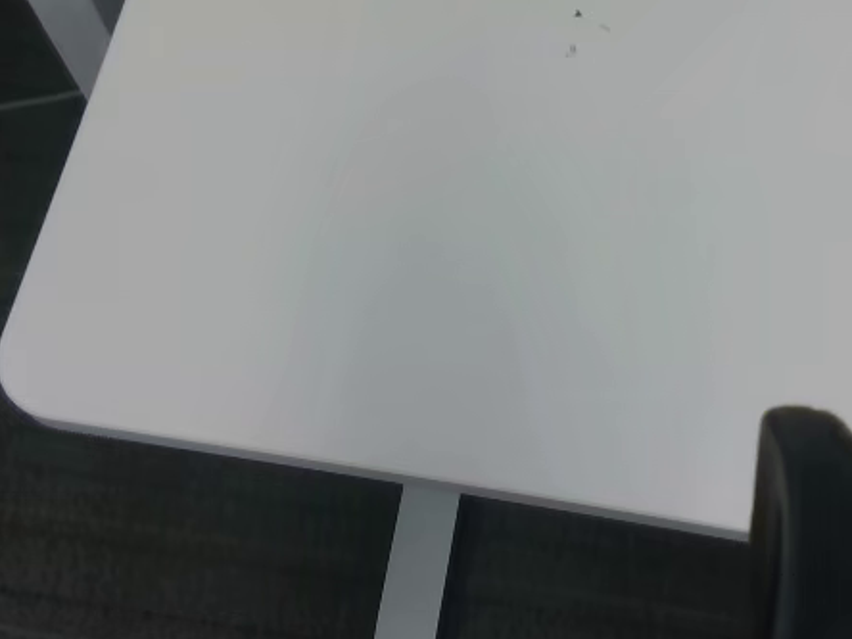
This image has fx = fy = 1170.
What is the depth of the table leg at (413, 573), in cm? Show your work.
Real size: about 6.4 cm
Opposite edges: (389, 569), (444, 579)
Apparent size = sqrt((444 - 389)^2 + (579 - 569)^2) = 56 px
Distance = focal length * real size / apparent size = 1170 * 6.4 / 56 = 133.7 cm
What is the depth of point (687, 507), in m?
0.47
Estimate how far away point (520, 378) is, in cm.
49.4
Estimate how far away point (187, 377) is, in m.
0.50
